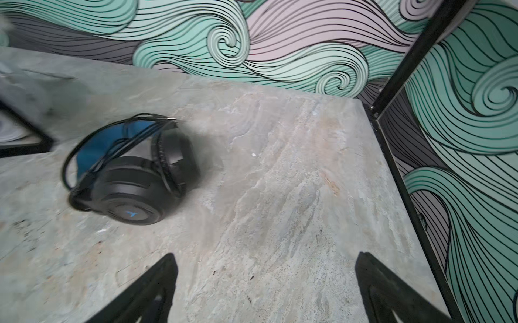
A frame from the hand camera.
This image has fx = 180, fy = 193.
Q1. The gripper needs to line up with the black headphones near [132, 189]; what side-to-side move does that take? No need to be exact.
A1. left by 166 mm

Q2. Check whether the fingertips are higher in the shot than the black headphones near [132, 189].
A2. no

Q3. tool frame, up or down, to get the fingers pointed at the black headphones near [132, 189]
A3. down

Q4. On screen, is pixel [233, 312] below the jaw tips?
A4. yes

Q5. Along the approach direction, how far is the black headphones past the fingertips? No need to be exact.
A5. 128 mm

